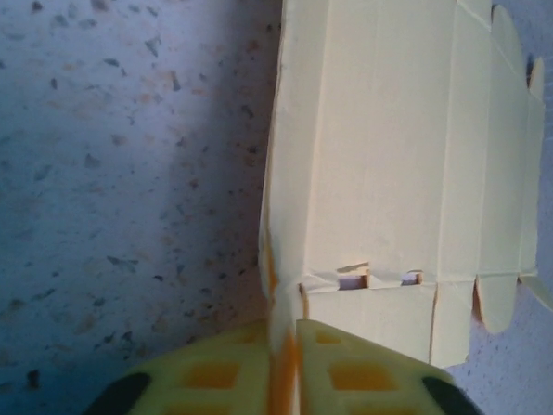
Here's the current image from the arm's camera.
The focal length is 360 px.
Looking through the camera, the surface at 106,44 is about 0.08 m away.
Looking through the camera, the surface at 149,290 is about 0.08 m away.
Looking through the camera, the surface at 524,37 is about 0.28 m away.
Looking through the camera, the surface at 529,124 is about 0.29 m away.
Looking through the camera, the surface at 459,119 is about 0.19 m away.
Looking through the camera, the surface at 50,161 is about 0.07 m away.
